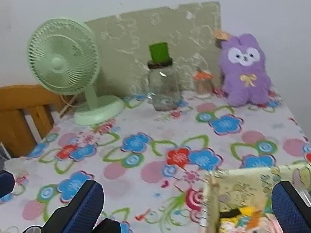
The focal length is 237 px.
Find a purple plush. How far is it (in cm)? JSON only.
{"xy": [245, 70], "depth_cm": 61.6}
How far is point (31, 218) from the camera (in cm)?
35.3
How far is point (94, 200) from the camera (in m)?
0.099
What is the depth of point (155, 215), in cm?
35.5
